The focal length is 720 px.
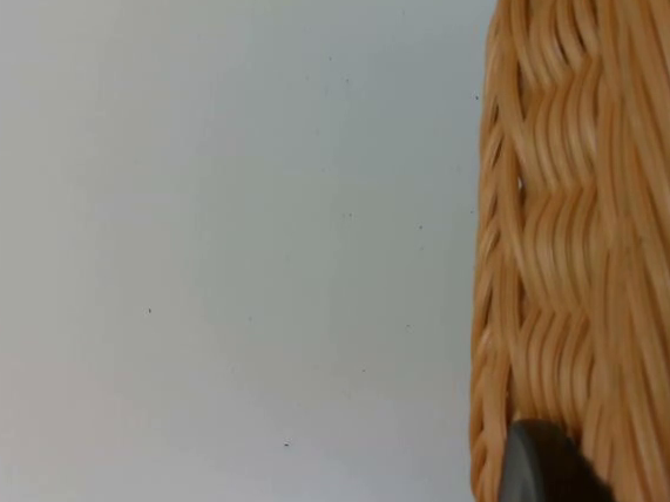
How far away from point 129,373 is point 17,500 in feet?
0.167

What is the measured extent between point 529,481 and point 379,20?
238 millimetres

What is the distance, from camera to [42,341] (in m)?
0.235

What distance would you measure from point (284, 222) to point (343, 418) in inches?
3.06

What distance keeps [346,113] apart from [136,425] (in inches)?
5.61

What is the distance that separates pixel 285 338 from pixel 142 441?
0.202ft

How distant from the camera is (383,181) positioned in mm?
291

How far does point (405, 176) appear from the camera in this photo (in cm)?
29.6

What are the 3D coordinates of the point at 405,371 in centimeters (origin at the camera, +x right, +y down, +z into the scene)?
(2.8, 4.8, 28.5)

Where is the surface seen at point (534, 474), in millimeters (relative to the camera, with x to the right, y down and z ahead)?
(27, 30, 98)

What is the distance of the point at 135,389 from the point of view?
0.802 feet

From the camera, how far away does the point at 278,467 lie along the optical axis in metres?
0.260

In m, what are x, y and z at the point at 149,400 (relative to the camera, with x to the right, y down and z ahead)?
(-0.064, 0.051, 0.246)

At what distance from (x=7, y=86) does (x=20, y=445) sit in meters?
0.118

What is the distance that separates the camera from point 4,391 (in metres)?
0.229

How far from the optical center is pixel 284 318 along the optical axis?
0.268 m

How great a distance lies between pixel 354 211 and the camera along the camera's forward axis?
28.5cm

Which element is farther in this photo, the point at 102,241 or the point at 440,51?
the point at 440,51

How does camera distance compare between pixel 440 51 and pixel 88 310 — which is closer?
pixel 88 310

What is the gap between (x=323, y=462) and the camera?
10.52 inches
